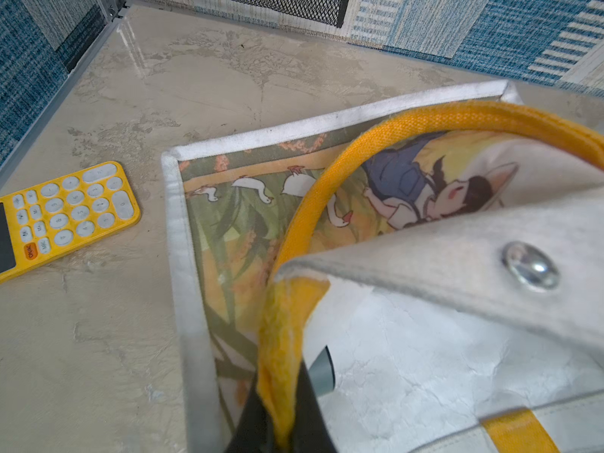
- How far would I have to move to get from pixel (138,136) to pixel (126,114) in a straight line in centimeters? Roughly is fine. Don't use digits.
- Four centimetres.
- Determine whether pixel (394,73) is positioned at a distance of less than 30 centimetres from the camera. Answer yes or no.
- No.
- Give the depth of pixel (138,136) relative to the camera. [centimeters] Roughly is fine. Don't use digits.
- Thirty-one centimetres.
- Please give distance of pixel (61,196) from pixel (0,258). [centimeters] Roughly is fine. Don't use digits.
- Seven centimetres.
